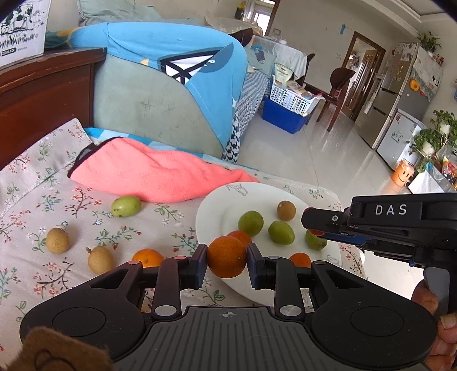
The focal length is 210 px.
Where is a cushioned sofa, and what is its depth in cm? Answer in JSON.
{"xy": [160, 106], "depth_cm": 37.2}
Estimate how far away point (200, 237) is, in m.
0.230
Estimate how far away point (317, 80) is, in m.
3.736
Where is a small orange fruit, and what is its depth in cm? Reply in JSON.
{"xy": [226, 257], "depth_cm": 13.0}
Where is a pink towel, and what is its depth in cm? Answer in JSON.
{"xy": [151, 174], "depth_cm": 27.6}
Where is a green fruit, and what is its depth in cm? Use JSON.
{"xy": [126, 206], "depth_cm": 22.9}
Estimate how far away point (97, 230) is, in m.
0.211
